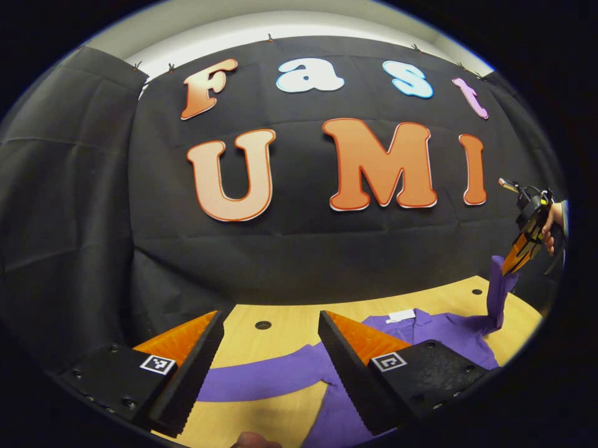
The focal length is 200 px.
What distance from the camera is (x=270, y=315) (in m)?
0.668

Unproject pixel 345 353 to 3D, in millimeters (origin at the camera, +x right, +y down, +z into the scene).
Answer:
(30, 83, 90)

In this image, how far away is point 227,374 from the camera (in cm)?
33.0

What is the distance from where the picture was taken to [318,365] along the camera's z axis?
381mm

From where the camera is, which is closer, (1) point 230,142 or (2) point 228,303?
(1) point 230,142

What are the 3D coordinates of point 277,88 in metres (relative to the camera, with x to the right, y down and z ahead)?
(-0.053, -0.561, 0.562)

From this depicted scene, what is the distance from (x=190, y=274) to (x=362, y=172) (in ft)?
2.548

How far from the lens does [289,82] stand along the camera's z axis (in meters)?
0.553

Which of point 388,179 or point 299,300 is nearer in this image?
point 388,179

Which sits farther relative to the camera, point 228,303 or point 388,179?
point 228,303

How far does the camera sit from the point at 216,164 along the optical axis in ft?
2.054

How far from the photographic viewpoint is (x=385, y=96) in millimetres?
523

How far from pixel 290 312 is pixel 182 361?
695 mm

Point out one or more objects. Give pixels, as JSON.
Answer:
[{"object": "sleeve", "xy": [499, 295]}]

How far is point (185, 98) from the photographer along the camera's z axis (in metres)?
0.599

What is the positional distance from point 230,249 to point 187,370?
65.5 centimetres

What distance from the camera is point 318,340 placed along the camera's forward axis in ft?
1.639

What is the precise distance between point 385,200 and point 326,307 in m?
0.495
